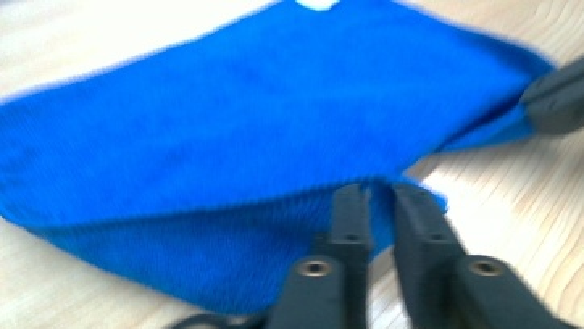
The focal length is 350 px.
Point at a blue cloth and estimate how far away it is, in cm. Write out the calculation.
Pixel: (179, 158)
Endpoints: (43, 237), (540, 59)
Span in pixels = sqrt((540 - 43)^2 + (237 - 59)^2) = 528 px
Physical span ≈ 29.6 cm
Depth = focal length * physical span / span in pixels = 350 * 29.6 / 528 = 19.6 cm
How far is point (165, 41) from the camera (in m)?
0.265
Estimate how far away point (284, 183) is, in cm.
17.5
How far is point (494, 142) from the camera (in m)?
0.194
